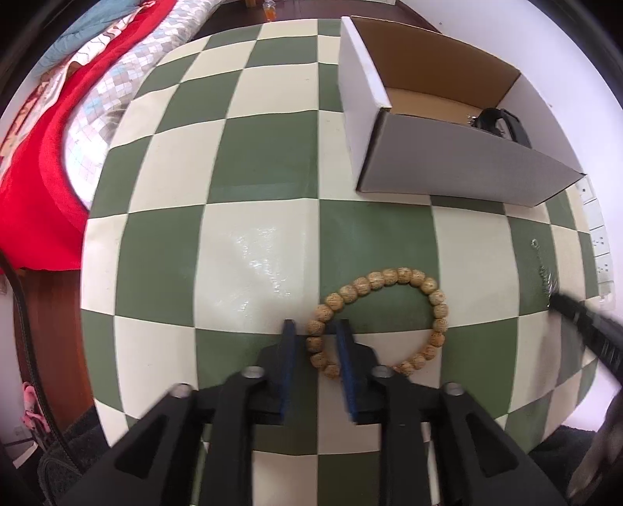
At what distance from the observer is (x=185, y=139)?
0.152 m

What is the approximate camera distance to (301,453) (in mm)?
111

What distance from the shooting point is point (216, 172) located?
0.476 ft

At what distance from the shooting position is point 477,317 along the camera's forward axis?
12.6 centimetres

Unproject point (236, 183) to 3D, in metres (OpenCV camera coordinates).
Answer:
(-0.050, -0.052, 0.143)

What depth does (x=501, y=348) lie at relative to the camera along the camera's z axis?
121mm

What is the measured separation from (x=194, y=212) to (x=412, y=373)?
166 millimetres

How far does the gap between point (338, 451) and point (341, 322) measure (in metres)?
0.084

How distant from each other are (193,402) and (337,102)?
207 mm

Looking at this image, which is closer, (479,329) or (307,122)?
(479,329)

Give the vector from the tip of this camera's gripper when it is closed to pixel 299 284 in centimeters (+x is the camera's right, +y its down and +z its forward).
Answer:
(-0.7, -2.3, 0.0)

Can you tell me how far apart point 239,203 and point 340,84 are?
123 millimetres

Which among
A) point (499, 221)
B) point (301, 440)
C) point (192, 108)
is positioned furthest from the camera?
point (192, 108)

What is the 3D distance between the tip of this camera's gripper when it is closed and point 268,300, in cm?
2.8

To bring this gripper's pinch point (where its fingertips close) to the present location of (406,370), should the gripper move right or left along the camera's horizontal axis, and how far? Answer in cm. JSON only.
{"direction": "right", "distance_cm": 5.3}

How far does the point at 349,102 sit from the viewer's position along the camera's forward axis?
4.91 inches

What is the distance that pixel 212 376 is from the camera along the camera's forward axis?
121mm

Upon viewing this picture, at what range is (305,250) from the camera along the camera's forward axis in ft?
0.441

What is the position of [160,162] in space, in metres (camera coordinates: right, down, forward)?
(-0.121, -0.080, 0.149)

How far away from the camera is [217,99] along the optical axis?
0.161m

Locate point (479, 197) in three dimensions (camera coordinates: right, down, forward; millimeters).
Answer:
(122, -48, 139)

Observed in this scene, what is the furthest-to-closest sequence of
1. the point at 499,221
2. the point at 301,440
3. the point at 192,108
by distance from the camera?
1. the point at 192,108
2. the point at 499,221
3. the point at 301,440

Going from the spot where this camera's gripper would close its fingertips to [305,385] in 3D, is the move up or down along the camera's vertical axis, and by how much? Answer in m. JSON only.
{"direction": "down", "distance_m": 0.032}

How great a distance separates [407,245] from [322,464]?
14.7 cm

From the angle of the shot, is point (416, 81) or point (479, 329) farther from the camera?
point (416, 81)

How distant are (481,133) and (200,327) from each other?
0.586 feet

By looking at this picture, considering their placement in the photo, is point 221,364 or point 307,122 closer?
point 221,364
